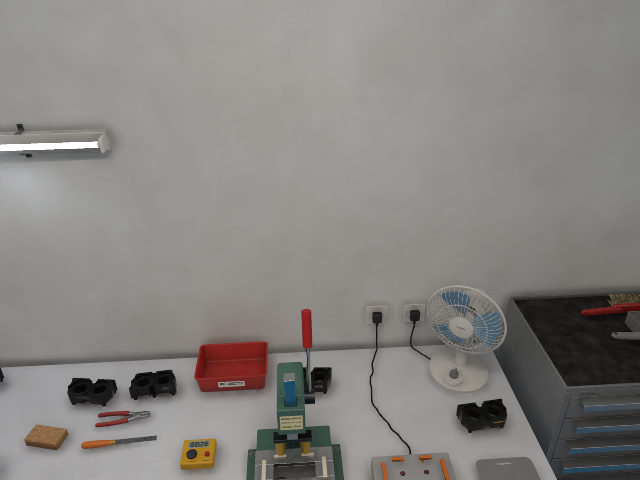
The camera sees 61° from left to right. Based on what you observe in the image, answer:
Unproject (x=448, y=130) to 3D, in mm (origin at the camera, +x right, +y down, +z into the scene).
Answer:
(397, -338, 1667)

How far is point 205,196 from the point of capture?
1728mm

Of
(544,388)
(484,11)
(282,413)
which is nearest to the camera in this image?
(282,413)

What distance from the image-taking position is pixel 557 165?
68.89 inches

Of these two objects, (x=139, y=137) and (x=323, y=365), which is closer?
(x=139, y=137)

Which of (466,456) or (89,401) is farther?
(89,401)

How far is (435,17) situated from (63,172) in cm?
119.4

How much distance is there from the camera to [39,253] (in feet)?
5.885

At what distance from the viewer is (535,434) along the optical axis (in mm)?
1817

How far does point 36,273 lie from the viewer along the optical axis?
183.2cm

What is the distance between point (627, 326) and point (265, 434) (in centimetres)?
127.3

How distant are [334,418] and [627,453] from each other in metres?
0.964

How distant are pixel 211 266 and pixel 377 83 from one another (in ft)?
2.696

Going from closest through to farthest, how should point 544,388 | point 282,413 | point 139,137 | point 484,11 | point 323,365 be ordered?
point 282,413
point 484,11
point 139,137
point 544,388
point 323,365

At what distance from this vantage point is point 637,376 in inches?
64.80

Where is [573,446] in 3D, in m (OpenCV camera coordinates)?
(0.794, 0.647, 1.690)

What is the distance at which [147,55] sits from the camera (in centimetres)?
150.3

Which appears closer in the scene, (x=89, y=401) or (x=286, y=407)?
(x=286, y=407)

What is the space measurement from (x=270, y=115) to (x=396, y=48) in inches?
16.18

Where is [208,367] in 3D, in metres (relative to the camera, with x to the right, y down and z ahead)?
(-0.410, 0.469, 1.984)

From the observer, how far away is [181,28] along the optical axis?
1473 millimetres

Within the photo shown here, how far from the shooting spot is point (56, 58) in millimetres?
1492

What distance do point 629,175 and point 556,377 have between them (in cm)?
71.4
